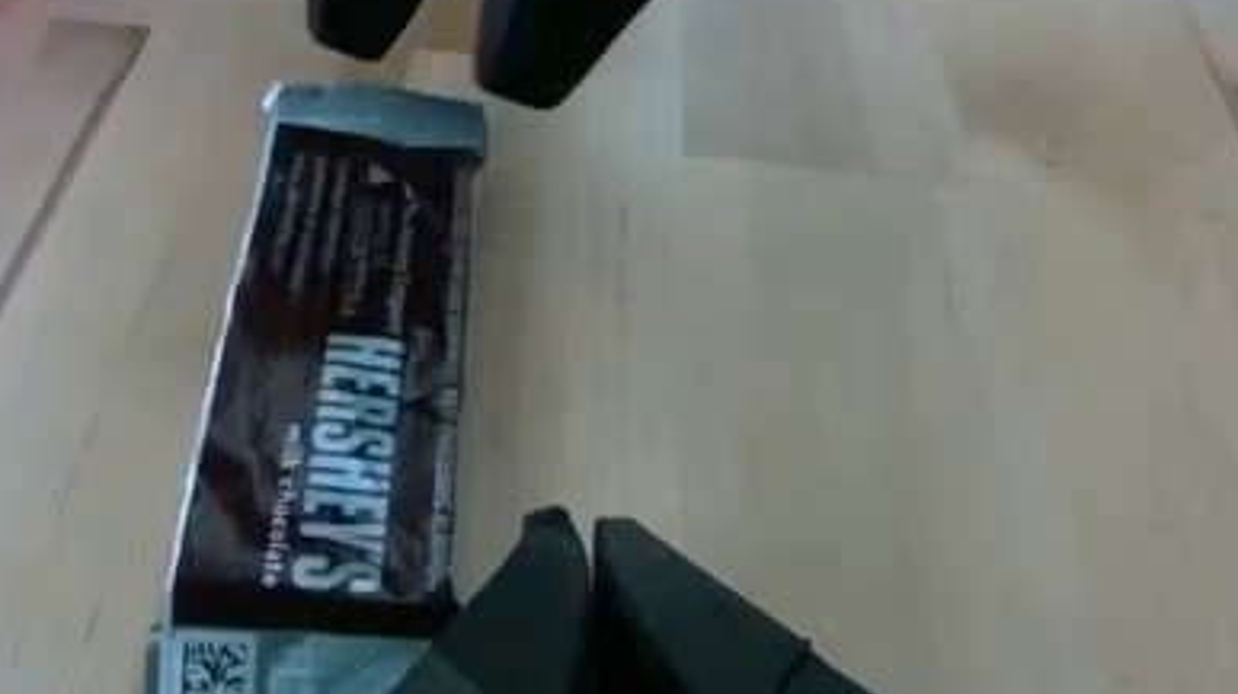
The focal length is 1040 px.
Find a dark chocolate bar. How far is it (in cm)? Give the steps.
Position in the image: (315, 535)
Opposite edges: (211, 386), (456, 432)
Span in the image = √((456 − 211)² + (432 − 386)²) = 249 px
Physical span ≈ 2.7 cm
Depth = focal length × physical span ÷ span in the image = 1040 × 2.7 ÷ 249 = 11.3 cm
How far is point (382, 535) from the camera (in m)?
0.10
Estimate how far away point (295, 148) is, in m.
0.14
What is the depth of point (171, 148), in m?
0.15
